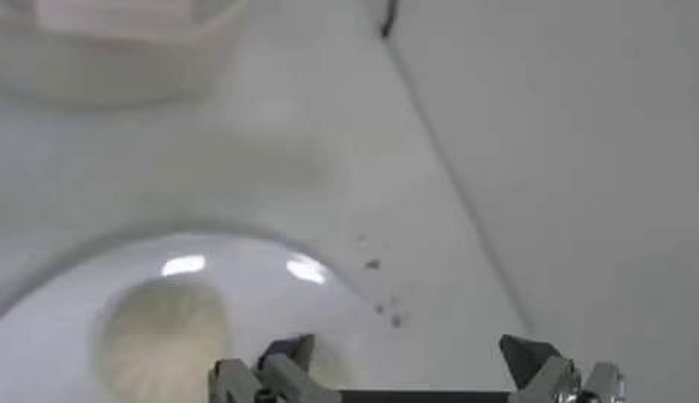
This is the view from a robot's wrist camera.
> Guess how far the surface at (x=658, y=14) is from the lens. Reply in plain English.
The depth is 37 cm.
> Need to know if the surface at (x=674, y=294) is further from the camera than the surface at (x=342, y=154).
no
> In this picture, how far from the camera is the surface at (x=32, y=103)? Reply in plain English.
Close to 38 cm.
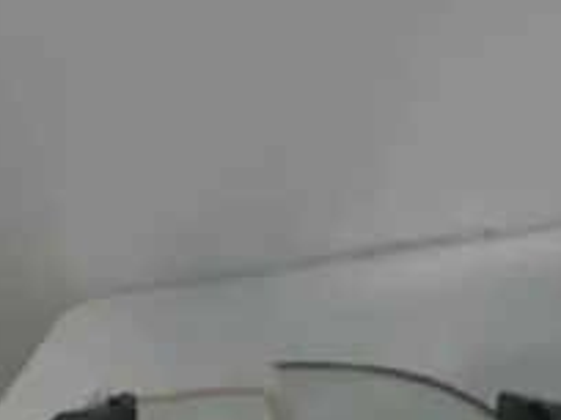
> Guess how far the surface at (x=405, y=37) is from the lens. Reply in plain English.
The depth is 66 cm.
> In this picture, how far from the camera is the surface at (x=504, y=229)? Reply in plain English.
Close to 69 cm.
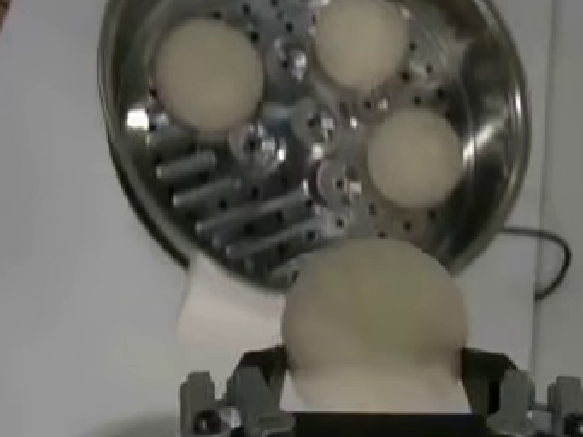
> Guess how far the surface at (x=471, y=86) is from the lens. Reply in plain English.
The depth is 45 cm.
> In this picture, how far from the camera is the surface at (x=199, y=75)? Reply in plain English.
Close to 38 cm.
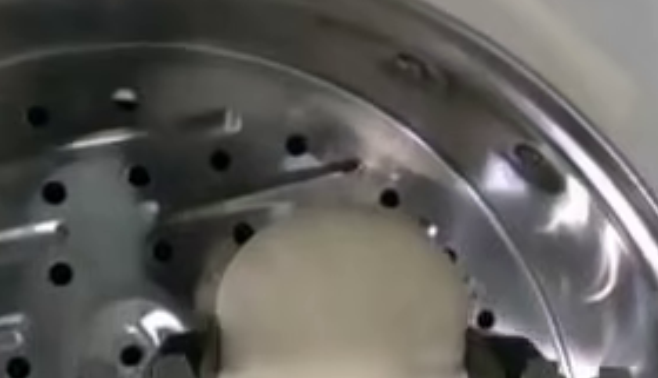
> Guess how far the steamed baozi at (x=327, y=315) is from the lens. Reply in plain English.
The depth is 23 cm.
> In this picture, how far from the camera is the surface at (x=344, y=31)? Reply in plain English.
Close to 20 cm.
